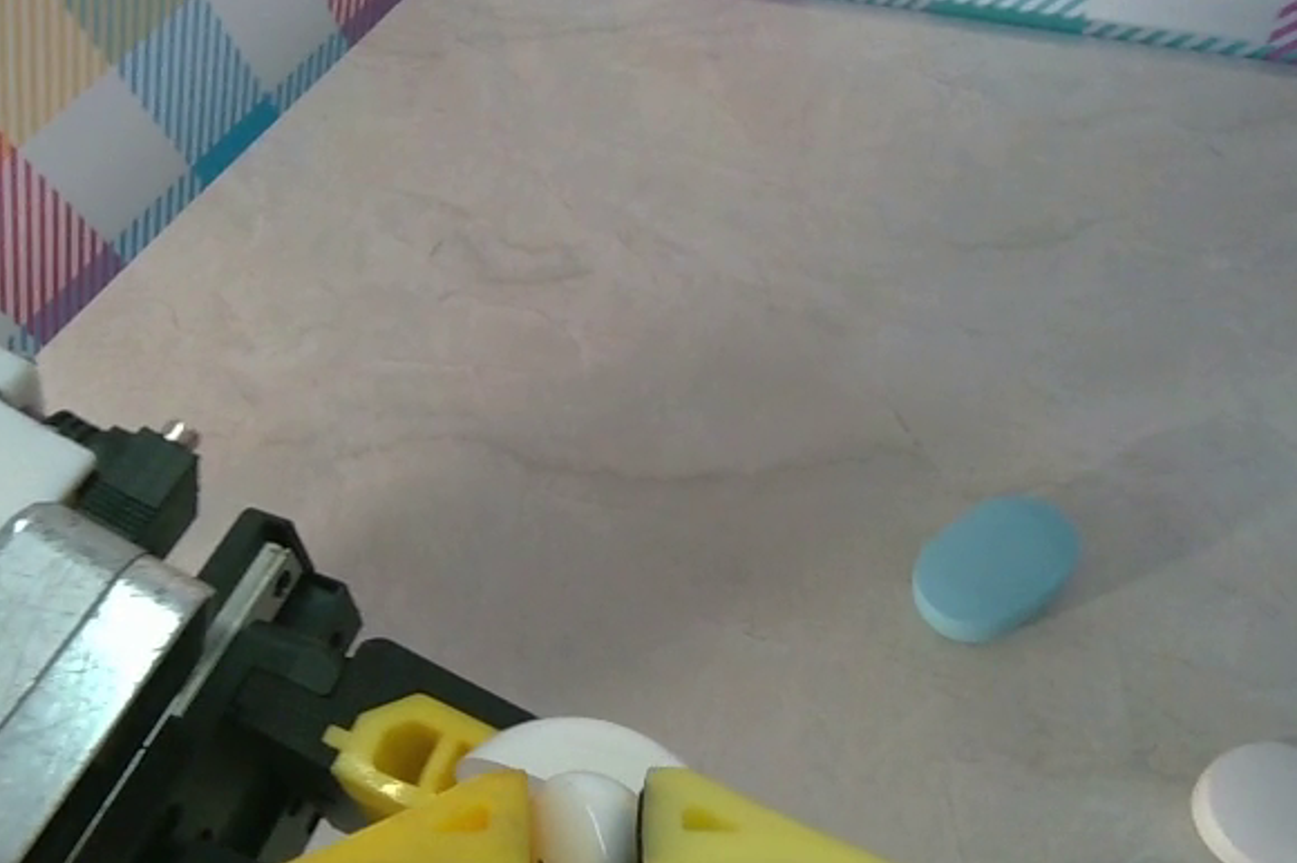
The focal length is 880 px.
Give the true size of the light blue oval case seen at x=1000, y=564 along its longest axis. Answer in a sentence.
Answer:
I'd put the light blue oval case seen at x=1000, y=564 at 6.1 cm.
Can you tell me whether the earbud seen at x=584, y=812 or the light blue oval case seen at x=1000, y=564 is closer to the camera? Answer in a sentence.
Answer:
I'd say the earbud.
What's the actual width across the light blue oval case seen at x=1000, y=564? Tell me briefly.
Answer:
Best guess: 4.3 cm.
